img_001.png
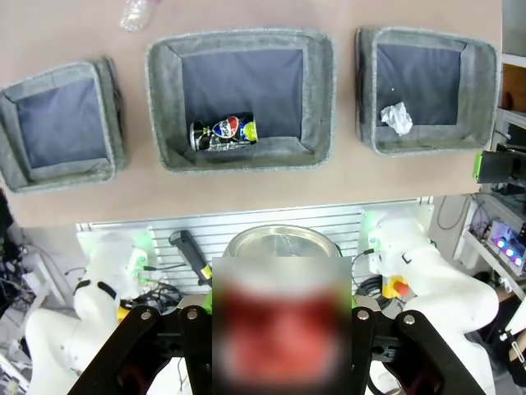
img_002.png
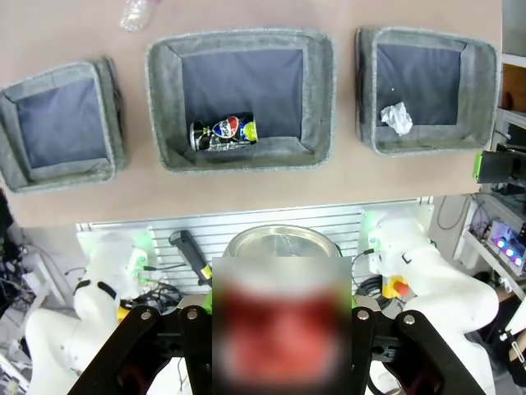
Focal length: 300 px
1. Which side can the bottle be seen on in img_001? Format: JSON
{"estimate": "left"}
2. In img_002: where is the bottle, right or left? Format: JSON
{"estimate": "left"}
